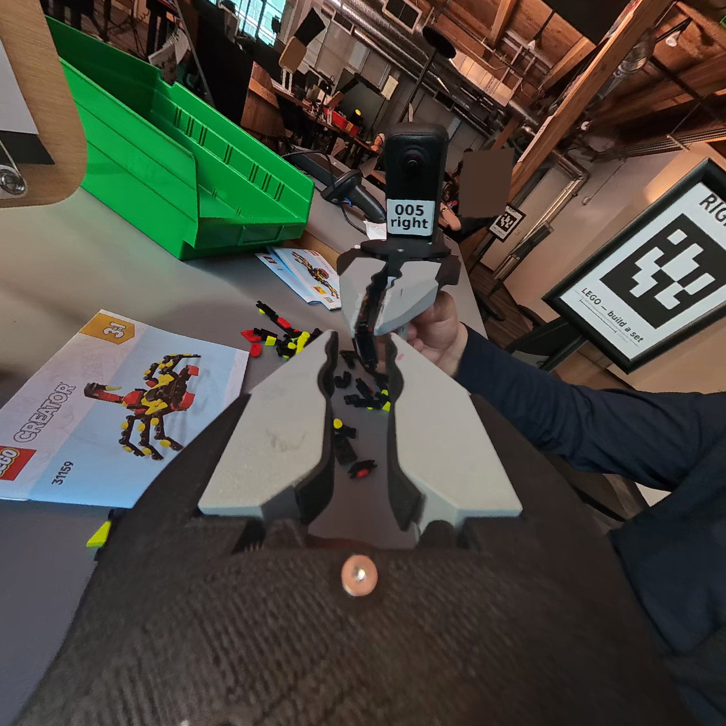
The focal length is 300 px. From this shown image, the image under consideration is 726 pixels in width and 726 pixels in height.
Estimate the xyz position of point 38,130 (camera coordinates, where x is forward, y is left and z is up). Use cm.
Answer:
(18.5, 19.7, 14.1)

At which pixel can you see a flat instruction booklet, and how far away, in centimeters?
(118,404), 17.6 centimeters

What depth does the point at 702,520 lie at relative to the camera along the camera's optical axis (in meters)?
0.289

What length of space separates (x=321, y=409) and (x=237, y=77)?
892mm

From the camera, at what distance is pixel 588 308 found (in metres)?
0.638

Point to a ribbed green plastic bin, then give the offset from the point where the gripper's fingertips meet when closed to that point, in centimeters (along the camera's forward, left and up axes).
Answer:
[188, 177], offset (10.2, 14.6, 14.0)

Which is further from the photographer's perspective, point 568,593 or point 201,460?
point 201,460

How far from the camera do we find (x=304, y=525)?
0.075 metres

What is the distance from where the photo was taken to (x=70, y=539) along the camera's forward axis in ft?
0.422

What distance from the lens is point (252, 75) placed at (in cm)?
72.5

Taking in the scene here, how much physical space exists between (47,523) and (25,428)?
49 mm

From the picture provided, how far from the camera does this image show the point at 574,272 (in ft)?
2.052

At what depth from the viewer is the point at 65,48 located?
13.39 inches

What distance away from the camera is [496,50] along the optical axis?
4.790 m

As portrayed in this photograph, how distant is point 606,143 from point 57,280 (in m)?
7.033

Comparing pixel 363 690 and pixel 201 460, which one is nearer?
pixel 363 690

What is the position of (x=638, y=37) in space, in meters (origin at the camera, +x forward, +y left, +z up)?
(2.480, -2.246, 2.649)

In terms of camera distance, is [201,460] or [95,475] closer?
[201,460]

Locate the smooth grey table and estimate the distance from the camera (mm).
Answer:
[129, 266], 265 mm

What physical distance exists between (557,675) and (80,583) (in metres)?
0.167
